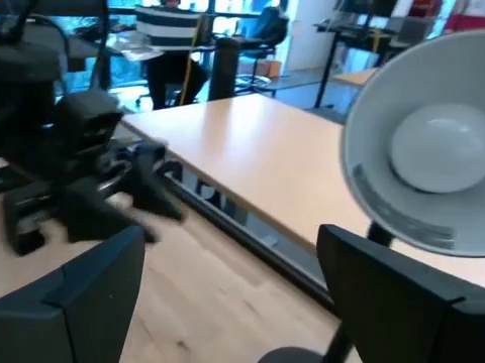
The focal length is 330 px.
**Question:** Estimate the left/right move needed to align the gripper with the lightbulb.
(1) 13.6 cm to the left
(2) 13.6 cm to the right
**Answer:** 2

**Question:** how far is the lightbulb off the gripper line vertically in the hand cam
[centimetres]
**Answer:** 0.4 cm up

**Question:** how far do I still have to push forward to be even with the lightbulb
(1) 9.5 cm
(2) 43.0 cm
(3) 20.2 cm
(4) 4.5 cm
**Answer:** 1

